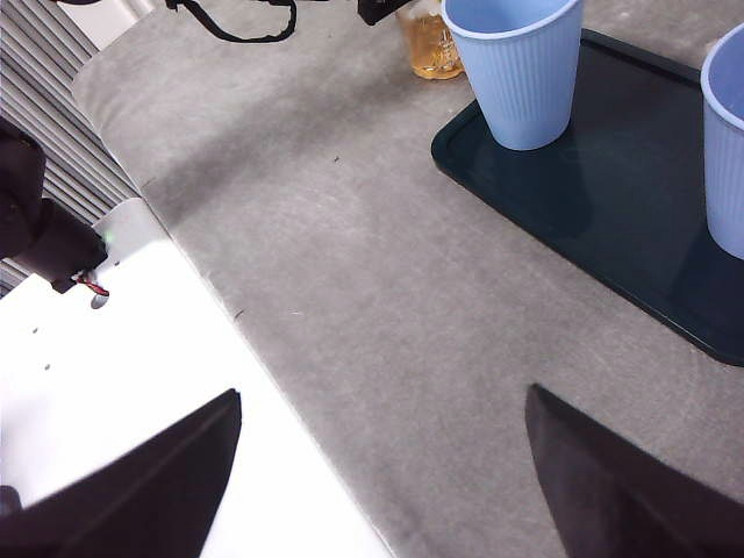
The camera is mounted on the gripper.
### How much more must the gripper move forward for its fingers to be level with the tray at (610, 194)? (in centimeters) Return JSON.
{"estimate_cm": 22.9}

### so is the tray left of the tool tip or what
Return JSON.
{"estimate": false}

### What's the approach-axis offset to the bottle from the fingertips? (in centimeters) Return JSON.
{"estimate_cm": 35.8}

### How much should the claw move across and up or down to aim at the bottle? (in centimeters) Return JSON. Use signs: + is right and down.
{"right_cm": 4.2, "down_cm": -8.9}

